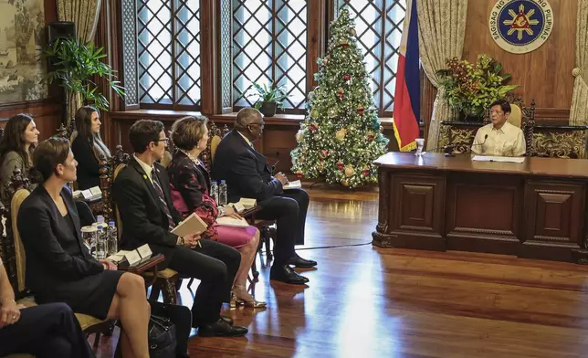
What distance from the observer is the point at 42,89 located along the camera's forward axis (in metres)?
10.5

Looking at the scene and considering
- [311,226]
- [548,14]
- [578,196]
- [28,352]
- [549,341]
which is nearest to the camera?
[28,352]

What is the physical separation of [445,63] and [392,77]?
3.50ft

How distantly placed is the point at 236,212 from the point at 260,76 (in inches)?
231

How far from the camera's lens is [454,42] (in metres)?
9.33

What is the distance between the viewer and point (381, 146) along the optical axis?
374 inches

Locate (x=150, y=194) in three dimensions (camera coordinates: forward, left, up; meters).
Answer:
(4.27, 0.78, -0.09)

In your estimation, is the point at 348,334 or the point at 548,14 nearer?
the point at 348,334

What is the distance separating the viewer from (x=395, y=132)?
9062mm

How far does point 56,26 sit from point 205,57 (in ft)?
6.61

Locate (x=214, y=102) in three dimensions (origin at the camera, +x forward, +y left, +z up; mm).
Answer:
(10750, 1099, 1049)

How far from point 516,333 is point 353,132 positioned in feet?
16.2

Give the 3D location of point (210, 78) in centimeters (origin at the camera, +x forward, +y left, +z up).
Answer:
(1072, 115, 138)

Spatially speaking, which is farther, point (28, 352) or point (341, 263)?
point (341, 263)

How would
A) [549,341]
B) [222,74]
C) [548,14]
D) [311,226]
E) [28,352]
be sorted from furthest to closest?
[222,74], [548,14], [311,226], [549,341], [28,352]

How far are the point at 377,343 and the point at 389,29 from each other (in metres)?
6.42

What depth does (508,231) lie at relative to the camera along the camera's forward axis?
6.55 meters

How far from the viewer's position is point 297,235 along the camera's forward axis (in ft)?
20.4

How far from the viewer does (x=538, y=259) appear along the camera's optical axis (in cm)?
641

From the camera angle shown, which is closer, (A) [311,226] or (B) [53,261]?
(B) [53,261]

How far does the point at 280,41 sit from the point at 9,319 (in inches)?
314

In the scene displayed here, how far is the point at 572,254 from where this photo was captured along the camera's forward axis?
6328mm

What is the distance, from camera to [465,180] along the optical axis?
6590mm
